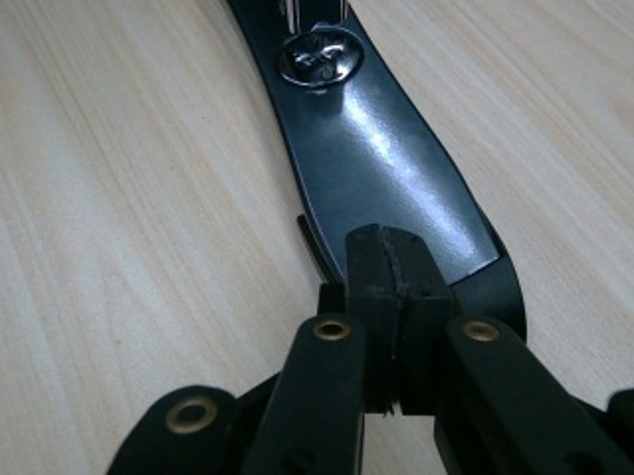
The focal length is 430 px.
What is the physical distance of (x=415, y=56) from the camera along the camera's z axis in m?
0.158

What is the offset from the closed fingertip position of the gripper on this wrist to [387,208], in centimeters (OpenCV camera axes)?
(0.4, -1.4, 0.8)

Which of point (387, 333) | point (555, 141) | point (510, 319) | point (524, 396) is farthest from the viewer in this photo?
point (555, 141)

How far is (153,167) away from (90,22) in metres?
0.072

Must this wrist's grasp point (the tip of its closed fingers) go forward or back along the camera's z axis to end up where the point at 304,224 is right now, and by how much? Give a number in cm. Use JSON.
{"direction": "forward", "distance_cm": 2.0}

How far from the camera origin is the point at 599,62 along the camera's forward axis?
15.5 centimetres

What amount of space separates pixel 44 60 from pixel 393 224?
0.468 ft

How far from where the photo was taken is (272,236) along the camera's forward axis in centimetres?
13.4

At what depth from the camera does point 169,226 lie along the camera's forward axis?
13.7cm

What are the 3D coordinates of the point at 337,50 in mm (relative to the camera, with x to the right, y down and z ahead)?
(7, -60, 138)

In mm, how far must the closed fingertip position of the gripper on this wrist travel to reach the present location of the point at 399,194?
22

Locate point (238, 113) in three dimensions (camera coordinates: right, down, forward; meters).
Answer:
(-0.027, -0.043, 0.151)

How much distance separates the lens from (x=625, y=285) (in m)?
0.124

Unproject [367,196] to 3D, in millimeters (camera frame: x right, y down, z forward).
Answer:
(14, -11, 121)

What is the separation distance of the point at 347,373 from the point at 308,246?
7.1 centimetres

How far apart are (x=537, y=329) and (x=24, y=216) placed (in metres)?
0.160

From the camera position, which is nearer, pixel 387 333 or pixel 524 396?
pixel 524 396

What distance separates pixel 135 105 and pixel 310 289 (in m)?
0.091

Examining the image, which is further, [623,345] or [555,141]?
[555,141]

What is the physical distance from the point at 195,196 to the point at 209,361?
5.2 cm

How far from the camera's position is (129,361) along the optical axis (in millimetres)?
123

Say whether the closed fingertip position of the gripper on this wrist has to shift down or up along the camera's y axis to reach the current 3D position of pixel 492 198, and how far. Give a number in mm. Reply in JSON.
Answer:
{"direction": "up", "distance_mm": 19}

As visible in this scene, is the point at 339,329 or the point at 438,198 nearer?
the point at 339,329

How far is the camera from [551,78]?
153 millimetres

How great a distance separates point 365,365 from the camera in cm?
6.3

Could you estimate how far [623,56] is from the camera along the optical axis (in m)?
0.156

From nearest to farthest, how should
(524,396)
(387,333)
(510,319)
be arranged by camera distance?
(524,396) → (387,333) → (510,319)
